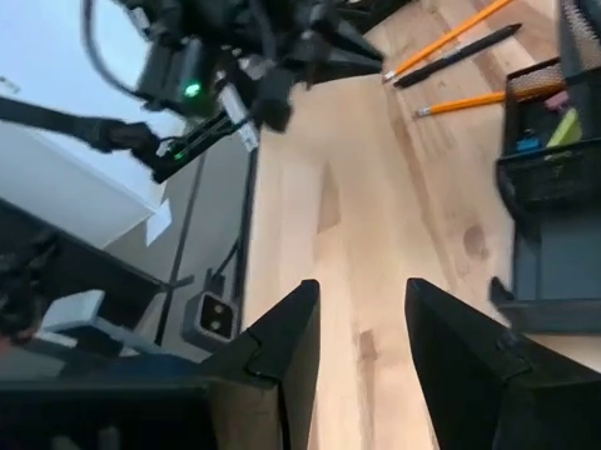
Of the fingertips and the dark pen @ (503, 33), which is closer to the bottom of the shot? the fingertips
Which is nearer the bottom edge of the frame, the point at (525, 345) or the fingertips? the point at (525, 345)
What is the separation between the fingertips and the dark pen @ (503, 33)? 412 millimetres
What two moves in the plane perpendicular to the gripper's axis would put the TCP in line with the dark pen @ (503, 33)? right: 168 millimetres and up: 96 millimetres
